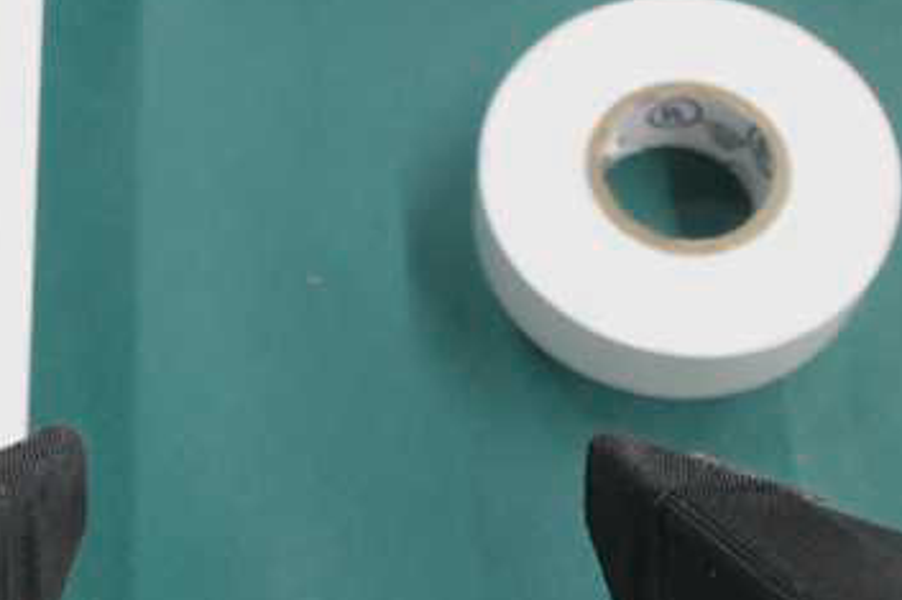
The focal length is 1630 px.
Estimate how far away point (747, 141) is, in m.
0.303
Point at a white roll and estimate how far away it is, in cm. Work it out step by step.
Location: (650, 312)
Endpoints: (479, 196), (900, 196)
Size in pixels = 900 - 479 = 421 px
Actual size ≈ 7.5 cm
Depth = focal length × actual size / size in pixels = 1630 × 7.5 / 421 = 29.0 cm
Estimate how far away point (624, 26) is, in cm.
30.7
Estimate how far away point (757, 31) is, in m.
0.305
